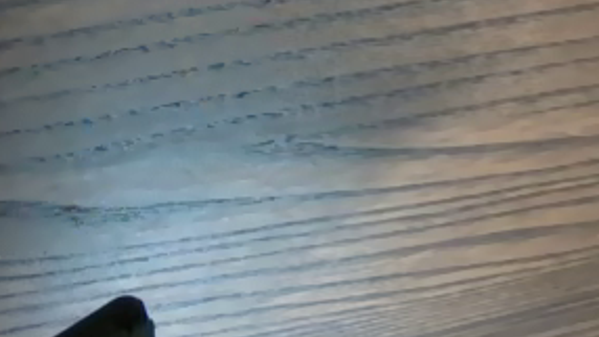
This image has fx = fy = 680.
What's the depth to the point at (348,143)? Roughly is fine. 16 cm
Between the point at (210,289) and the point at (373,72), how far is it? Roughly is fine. 7 cm
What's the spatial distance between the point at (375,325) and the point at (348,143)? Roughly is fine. 6 cm
